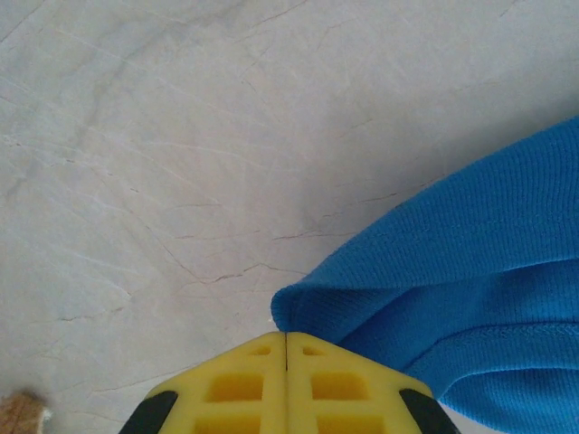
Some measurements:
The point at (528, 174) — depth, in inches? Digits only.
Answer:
5.4
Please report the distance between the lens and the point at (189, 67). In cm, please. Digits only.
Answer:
16.3
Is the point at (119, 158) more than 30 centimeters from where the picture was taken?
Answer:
no
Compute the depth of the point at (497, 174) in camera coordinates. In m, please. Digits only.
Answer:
0.139
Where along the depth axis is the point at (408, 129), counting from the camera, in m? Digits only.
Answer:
0.152
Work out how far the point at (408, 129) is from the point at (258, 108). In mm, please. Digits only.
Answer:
67
